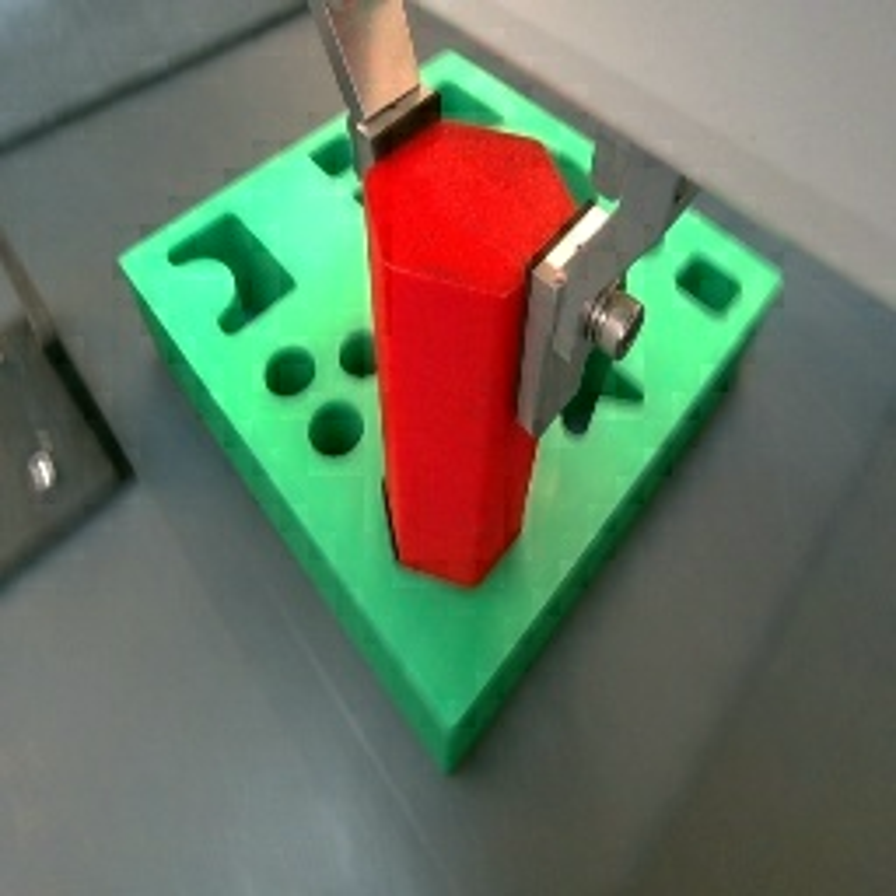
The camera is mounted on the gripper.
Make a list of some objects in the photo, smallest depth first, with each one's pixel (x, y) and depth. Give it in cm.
black metal plate: [43, 404], 27.7 cm
green shape sorter board: [253, 299], 31.6 cm

